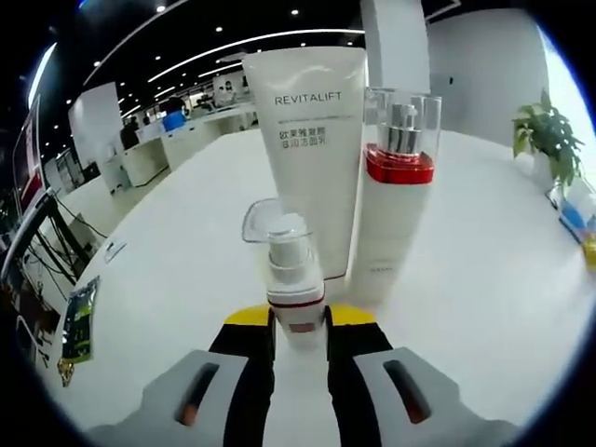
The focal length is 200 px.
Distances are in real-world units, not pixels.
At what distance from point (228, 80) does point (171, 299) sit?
19.581 feet

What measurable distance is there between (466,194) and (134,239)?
2.052ft

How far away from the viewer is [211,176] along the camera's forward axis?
0.428 metres

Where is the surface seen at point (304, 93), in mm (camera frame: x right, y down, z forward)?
(2, -56, 75)

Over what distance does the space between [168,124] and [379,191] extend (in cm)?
303.3

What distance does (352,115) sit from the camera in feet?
0.268

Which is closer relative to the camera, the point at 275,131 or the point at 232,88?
the point at 275,131

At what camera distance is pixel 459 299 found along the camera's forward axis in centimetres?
13.5

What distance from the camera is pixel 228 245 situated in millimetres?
235

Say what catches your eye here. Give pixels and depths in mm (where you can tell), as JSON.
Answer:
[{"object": "small pump bottle", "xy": [296, 275], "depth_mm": 83}, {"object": "plant", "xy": [551, 141]}, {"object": "red collar", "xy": [399, 168], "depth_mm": 84}, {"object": "white REVITALIFT tube", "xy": [312, 141], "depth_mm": 86}, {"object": "white table", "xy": [484, 307]}, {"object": "packet", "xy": [78, 318]}]

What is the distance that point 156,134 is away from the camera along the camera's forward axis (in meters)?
2.230

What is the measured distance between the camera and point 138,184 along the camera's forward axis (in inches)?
100.08

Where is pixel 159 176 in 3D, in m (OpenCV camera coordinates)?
(-2.456, -0.760, 2.759)

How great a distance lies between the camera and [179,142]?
83.74 inches

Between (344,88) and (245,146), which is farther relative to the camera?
(245,146)

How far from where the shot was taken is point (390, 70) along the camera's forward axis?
1669 mm

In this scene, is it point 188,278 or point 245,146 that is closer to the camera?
point 188,278

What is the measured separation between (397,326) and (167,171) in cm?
378.8
